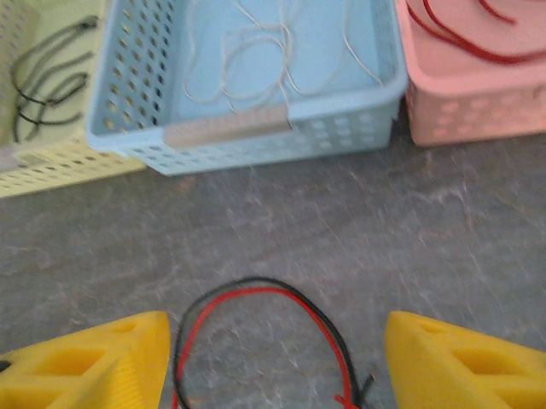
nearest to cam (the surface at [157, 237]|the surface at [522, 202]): the surface at [522, 202]
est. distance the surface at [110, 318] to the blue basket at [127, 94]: 18.3 cm
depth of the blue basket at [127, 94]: 26.4 cm
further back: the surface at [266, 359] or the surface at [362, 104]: the surface at [266, 359]
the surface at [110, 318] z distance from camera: 27.2 cm
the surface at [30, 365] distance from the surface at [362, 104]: 16.3 cm
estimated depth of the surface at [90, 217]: 31.1 cm
